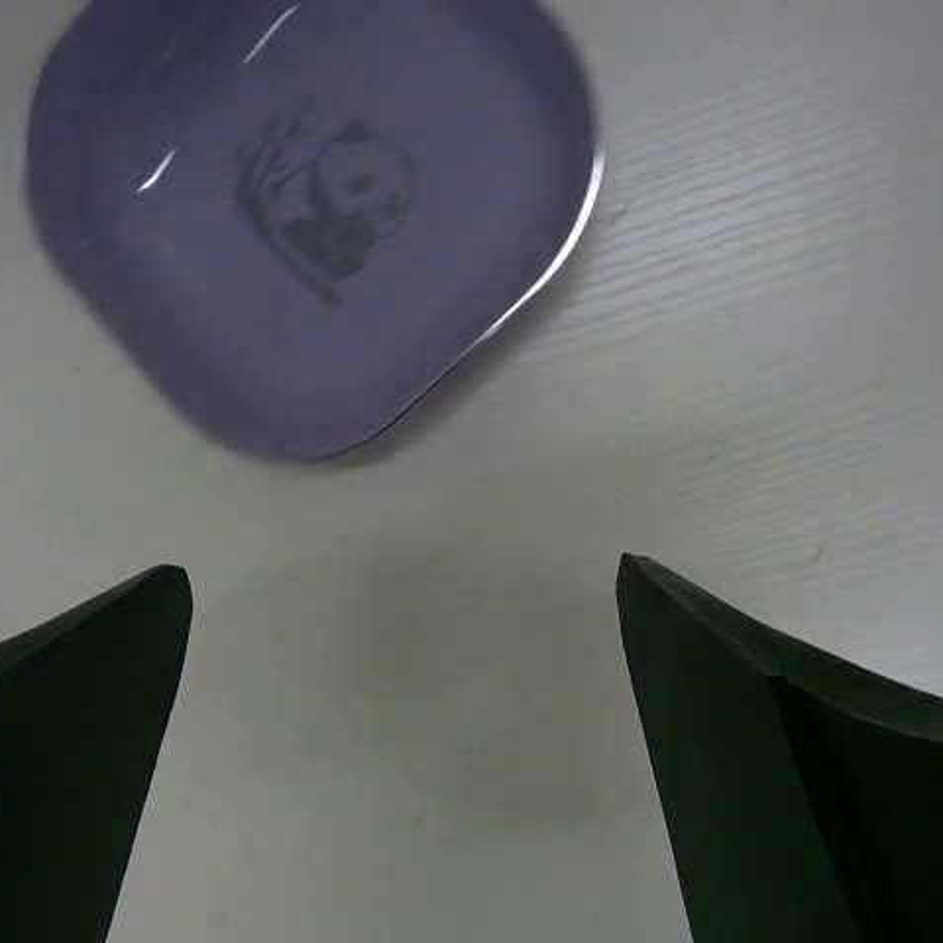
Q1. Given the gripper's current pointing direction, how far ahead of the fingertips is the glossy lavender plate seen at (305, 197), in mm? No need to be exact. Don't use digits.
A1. one hundred thirty-seven millimetres

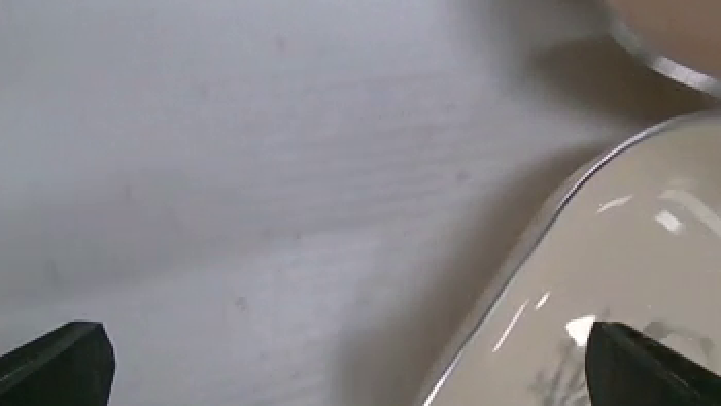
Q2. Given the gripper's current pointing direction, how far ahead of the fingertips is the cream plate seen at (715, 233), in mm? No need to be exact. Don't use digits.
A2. sixty-five millimetres

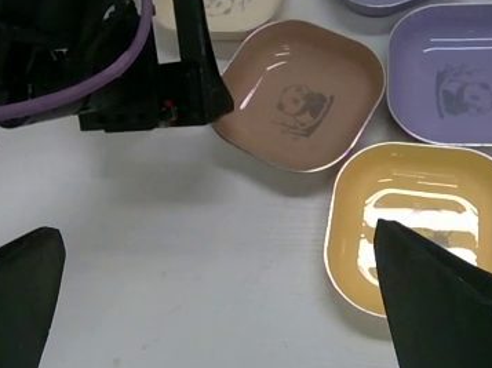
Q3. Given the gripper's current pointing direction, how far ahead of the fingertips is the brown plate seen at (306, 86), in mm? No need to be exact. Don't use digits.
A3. three hundred thirteen millimetres

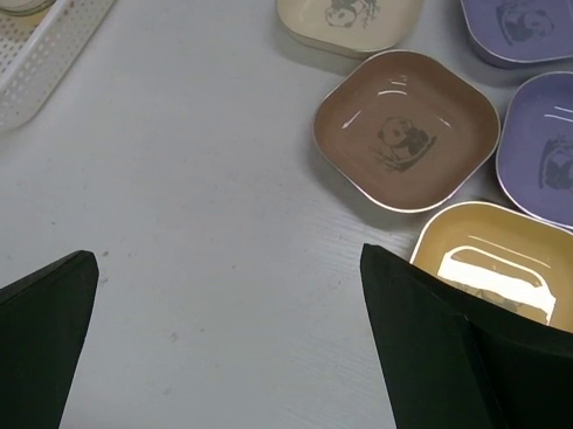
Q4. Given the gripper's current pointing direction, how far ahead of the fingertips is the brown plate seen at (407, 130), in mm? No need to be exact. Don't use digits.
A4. two hundred fifty-three millimetres

